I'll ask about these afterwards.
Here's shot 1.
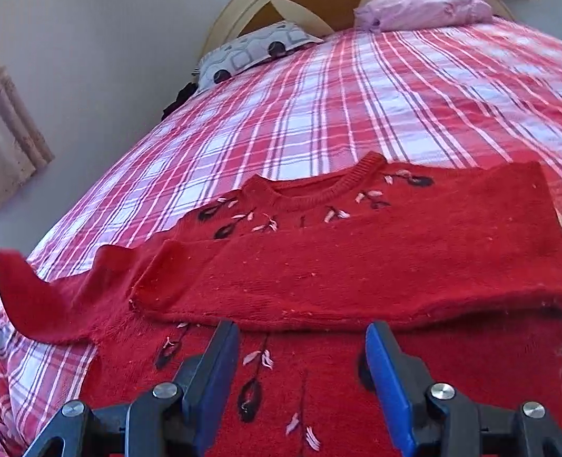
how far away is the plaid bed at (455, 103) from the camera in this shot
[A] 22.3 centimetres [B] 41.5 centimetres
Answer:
B
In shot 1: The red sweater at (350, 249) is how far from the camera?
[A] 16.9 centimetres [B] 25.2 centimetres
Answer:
B
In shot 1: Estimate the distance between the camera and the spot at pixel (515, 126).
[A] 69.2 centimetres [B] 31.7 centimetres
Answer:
B
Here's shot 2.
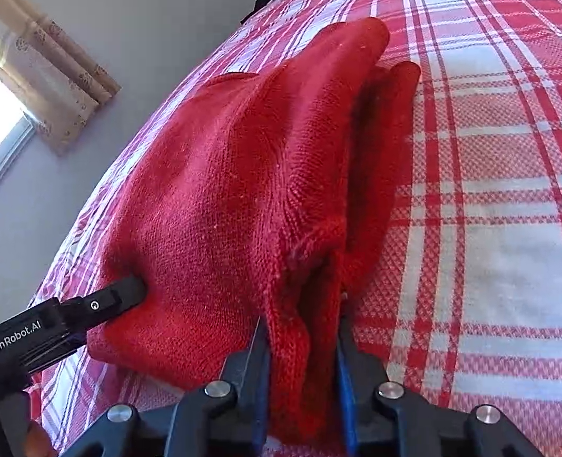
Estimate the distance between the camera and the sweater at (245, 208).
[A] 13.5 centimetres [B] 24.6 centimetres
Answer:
A
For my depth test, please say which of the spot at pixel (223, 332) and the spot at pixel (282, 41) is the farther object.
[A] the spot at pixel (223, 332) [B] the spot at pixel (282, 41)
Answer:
B
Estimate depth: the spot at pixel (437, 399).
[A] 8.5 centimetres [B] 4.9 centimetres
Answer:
A
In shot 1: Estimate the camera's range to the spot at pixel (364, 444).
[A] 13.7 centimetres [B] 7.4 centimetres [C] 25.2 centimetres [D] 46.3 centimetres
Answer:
A
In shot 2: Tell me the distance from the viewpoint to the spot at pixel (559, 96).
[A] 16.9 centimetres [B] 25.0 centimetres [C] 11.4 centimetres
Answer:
C
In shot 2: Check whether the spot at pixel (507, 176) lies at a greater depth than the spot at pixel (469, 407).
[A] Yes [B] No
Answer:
A
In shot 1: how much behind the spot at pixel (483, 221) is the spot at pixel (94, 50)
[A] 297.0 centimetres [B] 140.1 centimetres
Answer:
B
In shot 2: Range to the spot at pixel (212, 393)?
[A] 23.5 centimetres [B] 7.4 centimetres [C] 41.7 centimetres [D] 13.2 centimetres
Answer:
B
